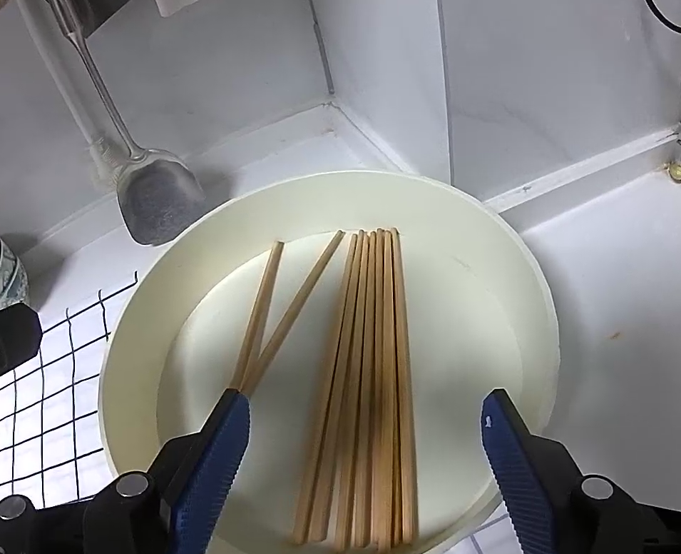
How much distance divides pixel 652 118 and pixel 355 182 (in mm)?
317

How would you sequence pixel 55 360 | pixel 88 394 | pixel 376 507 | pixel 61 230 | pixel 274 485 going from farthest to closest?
pixel 61 230 → pixel 55 360 → pixel 88 394 → pixel 274 485 → pixel 376 507

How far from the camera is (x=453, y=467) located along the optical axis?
0.23 metres

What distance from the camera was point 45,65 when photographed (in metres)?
0.34

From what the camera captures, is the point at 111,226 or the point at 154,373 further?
the point at 111,226

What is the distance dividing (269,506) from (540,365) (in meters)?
0.18

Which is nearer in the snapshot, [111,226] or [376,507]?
[376,507]

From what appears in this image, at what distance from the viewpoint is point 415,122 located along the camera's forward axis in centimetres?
32.7

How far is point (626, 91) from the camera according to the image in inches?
12.13

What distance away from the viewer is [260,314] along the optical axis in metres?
0.33

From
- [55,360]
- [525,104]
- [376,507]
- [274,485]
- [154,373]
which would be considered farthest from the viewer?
[55,360]

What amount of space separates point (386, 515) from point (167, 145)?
17.65 inches

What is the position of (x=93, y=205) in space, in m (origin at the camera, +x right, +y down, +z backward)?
(-0.308, -0.090, -0.479)

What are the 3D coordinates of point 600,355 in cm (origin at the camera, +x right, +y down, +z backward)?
(18.9, 5.5, -27.5)

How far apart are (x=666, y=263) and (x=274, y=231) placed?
1.138 ft

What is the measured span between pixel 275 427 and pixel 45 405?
0.26 meters

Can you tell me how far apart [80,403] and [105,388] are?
0.13 metres

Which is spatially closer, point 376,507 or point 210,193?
point 376,507

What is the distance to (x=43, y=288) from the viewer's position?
47.1 centimetres

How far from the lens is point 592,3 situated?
0.23 meters

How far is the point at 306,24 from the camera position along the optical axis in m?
0.44

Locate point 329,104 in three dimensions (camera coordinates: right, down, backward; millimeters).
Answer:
(-15, -209, -504)

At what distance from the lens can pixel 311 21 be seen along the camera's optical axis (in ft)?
1.44
